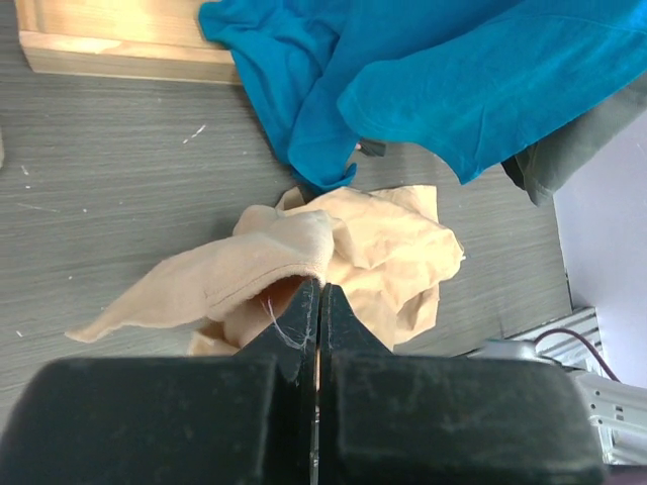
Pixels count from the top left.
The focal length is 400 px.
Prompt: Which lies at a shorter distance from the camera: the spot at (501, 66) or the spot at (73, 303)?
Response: the spot at (501, 66)

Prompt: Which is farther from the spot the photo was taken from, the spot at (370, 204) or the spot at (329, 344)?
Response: the spot at (370, 204)

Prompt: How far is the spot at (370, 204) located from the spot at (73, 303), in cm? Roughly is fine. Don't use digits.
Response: thirty-six centimetres

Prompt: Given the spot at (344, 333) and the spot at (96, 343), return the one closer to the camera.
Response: the spot at (344, 333)

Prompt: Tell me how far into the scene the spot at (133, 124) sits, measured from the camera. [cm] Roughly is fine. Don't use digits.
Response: forty-six centimetres

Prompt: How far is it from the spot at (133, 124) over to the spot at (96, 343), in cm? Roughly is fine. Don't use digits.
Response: twenty-five centimetres

